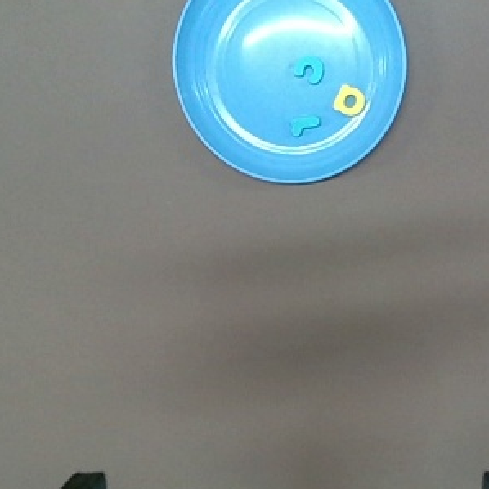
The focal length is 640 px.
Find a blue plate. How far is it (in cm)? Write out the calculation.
Position in the image: (290, 62)
Opposite edges: (174, 62), (406, 62)
Apparent size = 406 − 174 = 232 px
Real size ≈ 19.7 cm
Depth = focal length × real size / apparent size = 640 × 19.7 / 232 = 54.3 cm
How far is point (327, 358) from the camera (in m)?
0.625
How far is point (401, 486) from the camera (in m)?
0.659
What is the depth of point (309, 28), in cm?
54.5
